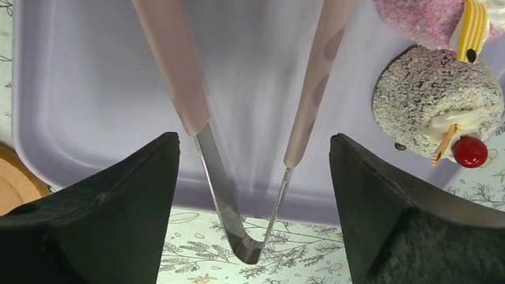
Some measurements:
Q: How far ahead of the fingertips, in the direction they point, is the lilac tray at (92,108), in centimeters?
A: 2.0 centimeters
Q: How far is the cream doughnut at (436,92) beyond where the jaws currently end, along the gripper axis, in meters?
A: 0.017 meters
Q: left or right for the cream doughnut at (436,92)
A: Right
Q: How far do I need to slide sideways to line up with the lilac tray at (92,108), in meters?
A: Left 0.072 meters
